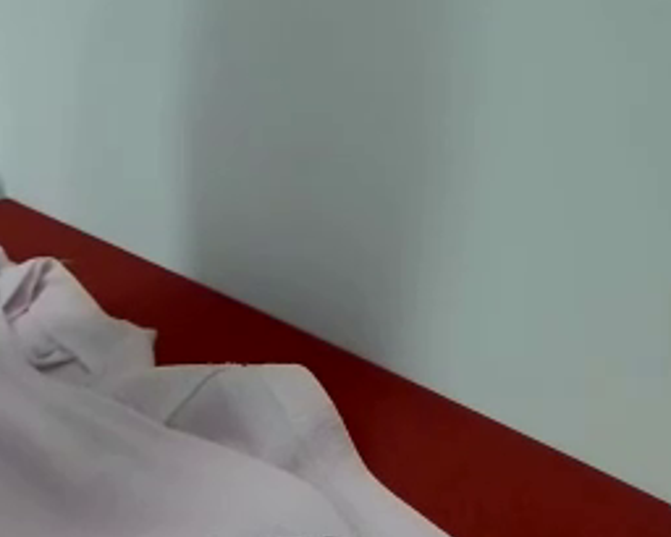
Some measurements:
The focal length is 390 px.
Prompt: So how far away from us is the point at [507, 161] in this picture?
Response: 7.1 in

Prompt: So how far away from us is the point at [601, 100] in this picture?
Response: 5.9 in

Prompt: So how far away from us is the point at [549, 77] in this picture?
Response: 6.3 in

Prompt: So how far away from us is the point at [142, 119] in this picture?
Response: 12.8 in

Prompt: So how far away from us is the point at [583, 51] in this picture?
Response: 5.9 in

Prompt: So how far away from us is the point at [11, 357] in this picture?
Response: 7.5 in

